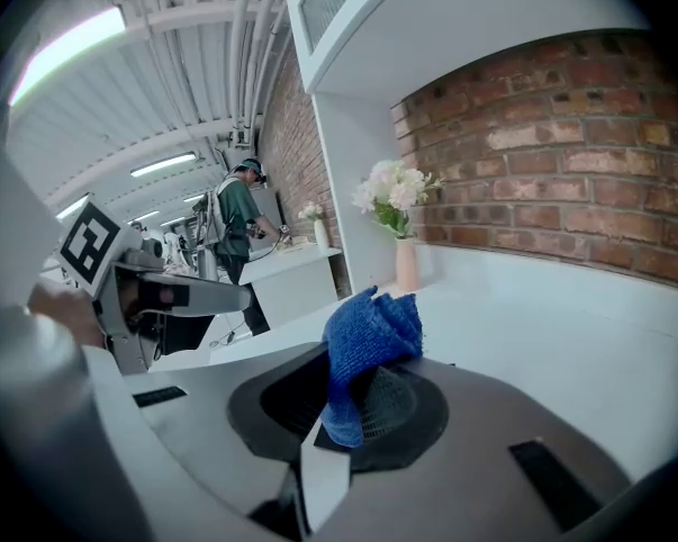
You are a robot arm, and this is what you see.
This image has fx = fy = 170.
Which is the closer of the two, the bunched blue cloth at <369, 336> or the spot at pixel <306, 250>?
The bunched blue cloth at <369, 336>.

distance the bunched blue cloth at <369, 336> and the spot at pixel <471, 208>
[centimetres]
48 cm.

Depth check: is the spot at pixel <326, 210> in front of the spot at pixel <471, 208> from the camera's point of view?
Nope.

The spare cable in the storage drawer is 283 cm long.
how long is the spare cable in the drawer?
The spare cable is 283 cm long.

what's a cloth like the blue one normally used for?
Wiping and cleaning surfaces

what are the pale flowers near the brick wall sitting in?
The pale flowers are in a pink vase.

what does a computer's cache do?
It keeps frequently used data close at hand so it can be fetched faster.

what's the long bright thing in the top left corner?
A ceiling light

